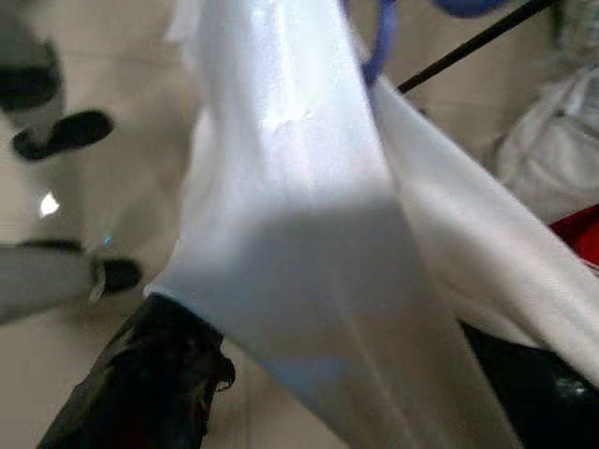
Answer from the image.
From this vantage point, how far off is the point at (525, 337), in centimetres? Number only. 6.5
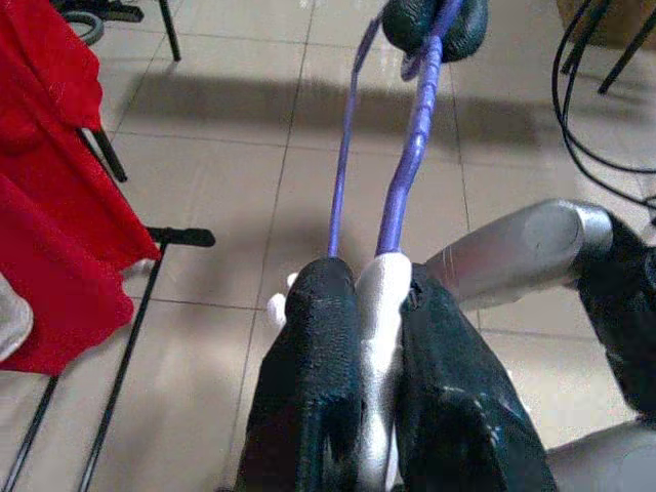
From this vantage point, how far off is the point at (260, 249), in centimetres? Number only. 112.0
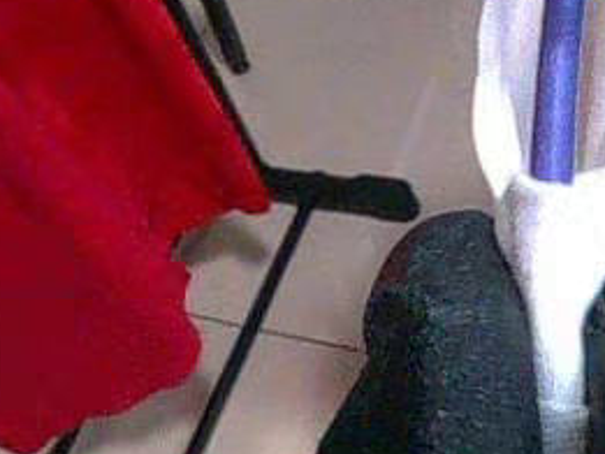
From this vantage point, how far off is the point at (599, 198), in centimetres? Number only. 7.8
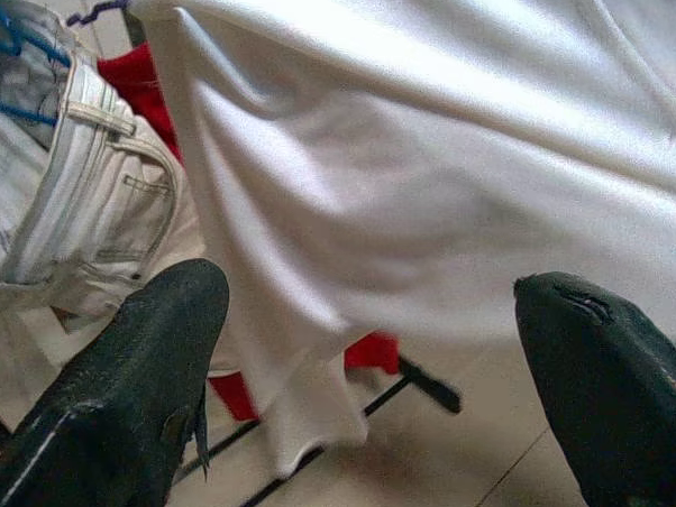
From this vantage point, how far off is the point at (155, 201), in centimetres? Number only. 43.1
